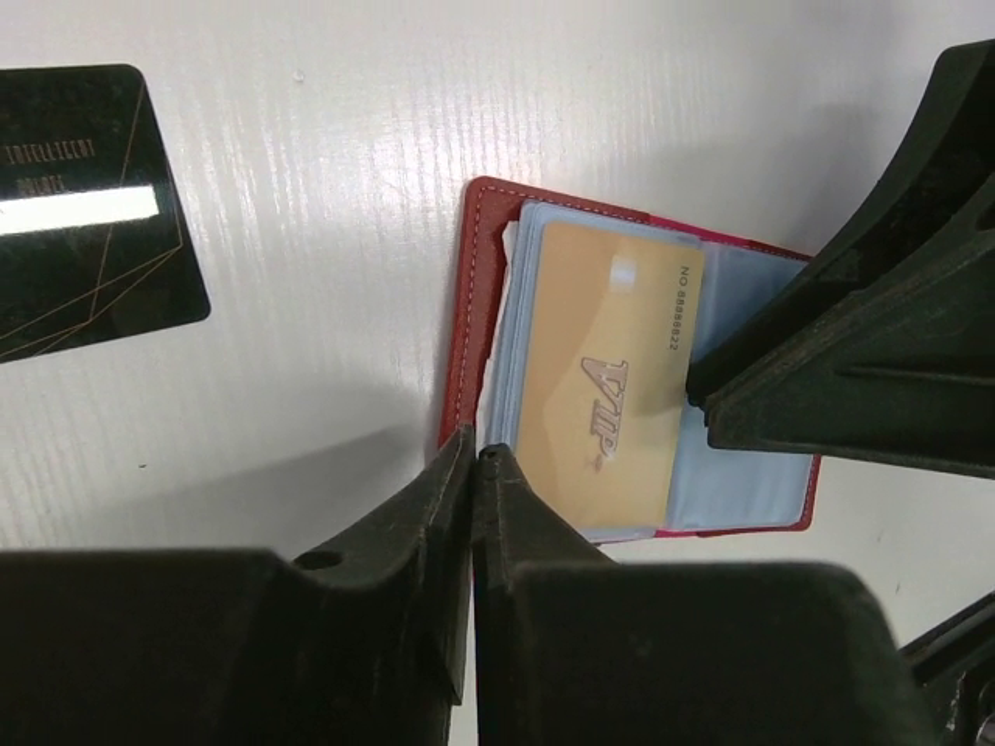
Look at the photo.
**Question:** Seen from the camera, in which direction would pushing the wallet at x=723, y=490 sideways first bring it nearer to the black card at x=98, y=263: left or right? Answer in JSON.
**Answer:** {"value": "left"}

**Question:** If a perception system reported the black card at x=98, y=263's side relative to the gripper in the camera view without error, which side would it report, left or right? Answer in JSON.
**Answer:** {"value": "left"}

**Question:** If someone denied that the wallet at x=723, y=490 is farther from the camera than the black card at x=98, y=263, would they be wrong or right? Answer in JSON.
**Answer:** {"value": "wrong"}

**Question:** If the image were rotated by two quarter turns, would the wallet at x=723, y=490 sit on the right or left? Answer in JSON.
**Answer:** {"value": "left"}

